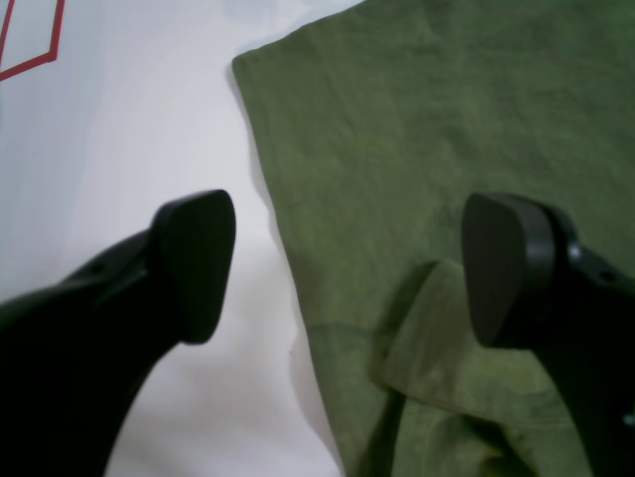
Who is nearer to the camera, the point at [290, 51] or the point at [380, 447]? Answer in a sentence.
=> Weighing the point at [290, 51] against the point at [380, 447] for camera distance, the nearer is the point at [380, 447].
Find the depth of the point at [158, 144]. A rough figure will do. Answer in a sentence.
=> The point at [158, 144] appears at a camera distance of 27 centimeters.
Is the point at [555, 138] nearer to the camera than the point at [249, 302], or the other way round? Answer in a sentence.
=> Looking at the point at [249, 302] and the point at [555, 138], the camera sits closer to the point at [555, 138].
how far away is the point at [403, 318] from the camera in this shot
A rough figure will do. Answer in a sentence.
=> The point at [403, 318] appears at a camera distance of 18 centimeters.
